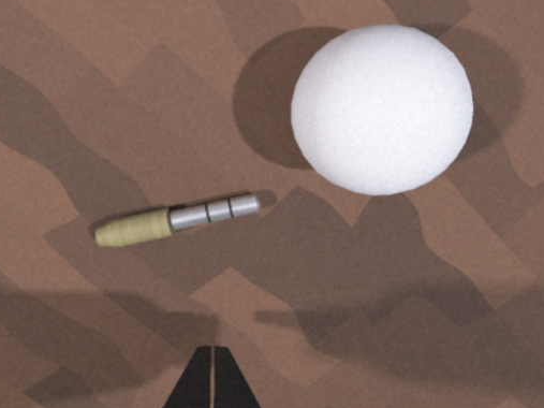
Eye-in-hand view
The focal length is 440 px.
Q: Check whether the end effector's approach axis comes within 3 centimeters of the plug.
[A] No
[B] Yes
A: A
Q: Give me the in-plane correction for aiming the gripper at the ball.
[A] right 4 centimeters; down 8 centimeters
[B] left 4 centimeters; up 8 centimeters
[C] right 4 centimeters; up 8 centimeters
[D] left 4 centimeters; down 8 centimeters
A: C
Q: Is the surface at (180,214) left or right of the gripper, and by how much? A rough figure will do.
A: left 1 centimeter
